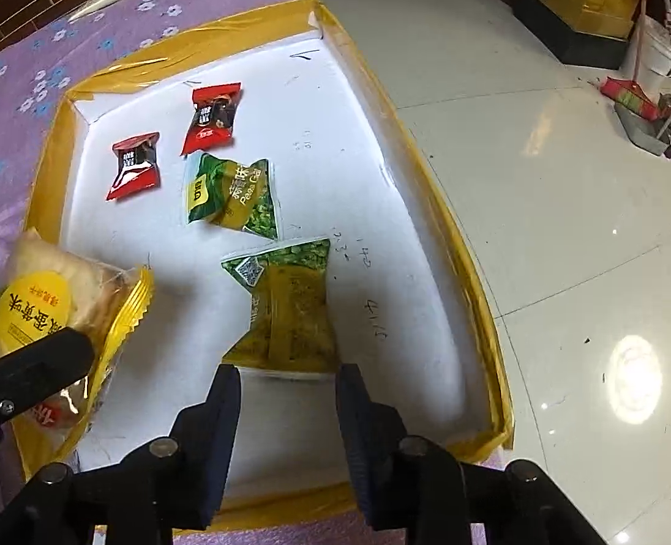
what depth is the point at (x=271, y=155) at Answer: Approximately 223mm.
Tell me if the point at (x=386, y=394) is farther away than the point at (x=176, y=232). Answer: No.
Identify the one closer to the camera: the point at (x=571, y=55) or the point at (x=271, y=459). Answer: The point at (x=271, y=459).
